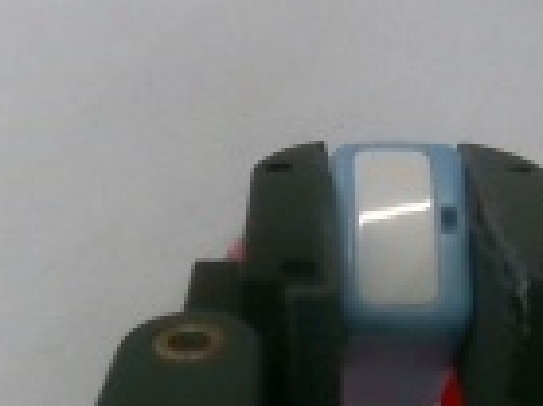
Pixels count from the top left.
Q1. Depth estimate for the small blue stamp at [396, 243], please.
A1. About 101 millimetres from the camera.

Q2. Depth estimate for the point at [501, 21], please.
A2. About 176 millimetres from the camera.

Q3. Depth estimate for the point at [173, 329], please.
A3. About 81 millimetres from the camera.

